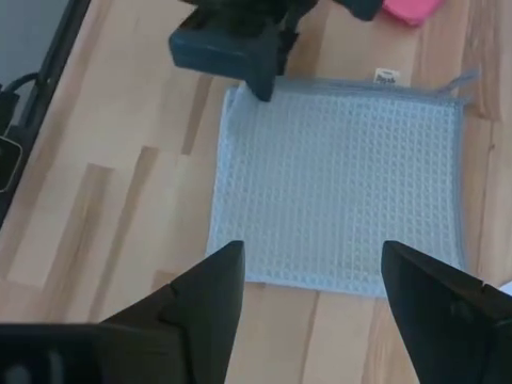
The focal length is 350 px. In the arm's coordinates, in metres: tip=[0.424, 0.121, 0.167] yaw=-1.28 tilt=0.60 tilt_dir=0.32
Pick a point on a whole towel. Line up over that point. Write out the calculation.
Whole towel: at (338, 182)
Where the gripper would land: (298, 269)
Offset right in the picture ≈ 0.034 m
Offset up in the picture ≈ 0.072 m
Picture right, in the arm's axes = (cos(yaw), sin(yaw)) = (cos(-1.28), sin(-1.28)) = (0.287, -0.958)
Picture up, in the arm's axes = (-sin(yaw), cos(yaw)) = (0.958, 0.287)
Move = offset right × picture right + offset up × picture up = 0.034 × (0.287, -0.958) + 0.072 × (0.958, 0.287) = (0.079, -0.012) m
Target = tip + move = (0.424, 0.121) + (0.079, -0.012) = (0.503, 0.109) m
Length of the move = √(0.079² + (-0.012)²) = 0.080 m
Already lined up (within 0.02 m)? 0.080 ≥ 0.02, so no
